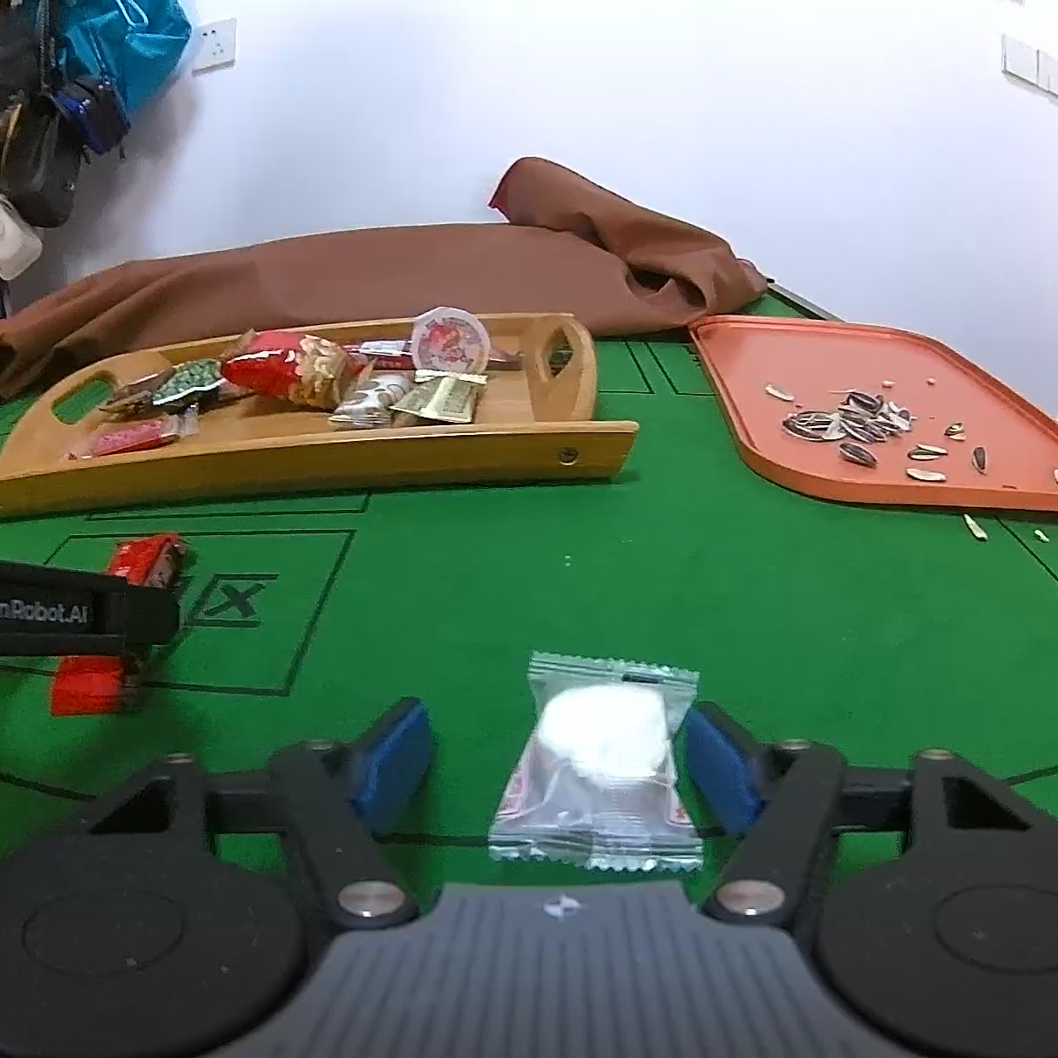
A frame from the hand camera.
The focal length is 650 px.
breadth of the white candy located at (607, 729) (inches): 1.1
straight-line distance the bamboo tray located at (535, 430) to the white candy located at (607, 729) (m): 0.172
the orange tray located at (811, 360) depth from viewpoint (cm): 48.0
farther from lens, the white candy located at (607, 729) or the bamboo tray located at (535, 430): bamboo tray
